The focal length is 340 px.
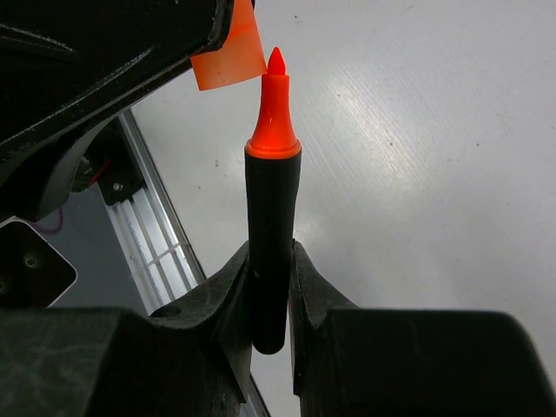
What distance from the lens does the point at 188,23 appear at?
0.228 feet

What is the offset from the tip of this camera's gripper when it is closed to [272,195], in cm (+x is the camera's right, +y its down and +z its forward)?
(0.2, -2.2, -5.4)

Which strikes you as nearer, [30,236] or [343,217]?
[30,236]

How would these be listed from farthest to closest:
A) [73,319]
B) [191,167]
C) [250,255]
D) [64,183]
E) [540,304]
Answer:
1. [191,167]
2. [540,304]
3. [64,183]
4. [250,255]
5. [73,319]

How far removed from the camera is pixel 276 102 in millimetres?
92

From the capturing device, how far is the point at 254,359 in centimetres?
41.2

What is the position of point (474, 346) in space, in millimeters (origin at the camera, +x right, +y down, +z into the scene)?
(18, 13, 32)

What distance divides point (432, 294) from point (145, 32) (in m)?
0.363

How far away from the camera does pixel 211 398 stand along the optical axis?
0.067 meters

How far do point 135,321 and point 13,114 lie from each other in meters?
0.075

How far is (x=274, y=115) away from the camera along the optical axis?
0.093 metres

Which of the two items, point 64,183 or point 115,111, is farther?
point 64,183

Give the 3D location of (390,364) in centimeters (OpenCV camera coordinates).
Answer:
(1.0, 1.4, 3.1)

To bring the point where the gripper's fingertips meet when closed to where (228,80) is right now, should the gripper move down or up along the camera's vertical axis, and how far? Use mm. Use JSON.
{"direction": "up", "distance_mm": 48}

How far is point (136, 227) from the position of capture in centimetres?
48.7

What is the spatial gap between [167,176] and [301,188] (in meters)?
0.199

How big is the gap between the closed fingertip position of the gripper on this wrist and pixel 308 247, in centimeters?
26.0

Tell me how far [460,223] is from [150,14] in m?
0.359

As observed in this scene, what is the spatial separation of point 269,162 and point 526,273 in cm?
34.8

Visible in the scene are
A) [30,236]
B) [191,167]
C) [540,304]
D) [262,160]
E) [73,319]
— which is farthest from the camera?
[191,167]

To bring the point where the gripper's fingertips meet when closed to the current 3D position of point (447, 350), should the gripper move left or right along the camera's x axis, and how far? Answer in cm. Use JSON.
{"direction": "right", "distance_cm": 2.1}

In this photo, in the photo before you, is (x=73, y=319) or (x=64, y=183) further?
(x=64, y=183)

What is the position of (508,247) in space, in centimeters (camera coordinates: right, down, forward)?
(22.4, 4.1, 33.8)

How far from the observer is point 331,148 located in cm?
40.9

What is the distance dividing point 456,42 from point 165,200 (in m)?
0.412

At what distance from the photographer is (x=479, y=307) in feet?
1.118

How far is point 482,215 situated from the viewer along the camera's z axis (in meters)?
0.349
